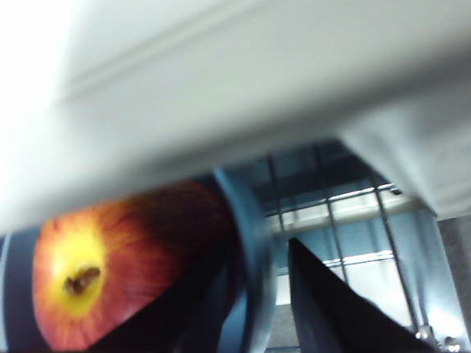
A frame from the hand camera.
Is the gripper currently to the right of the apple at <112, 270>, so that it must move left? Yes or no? Yes
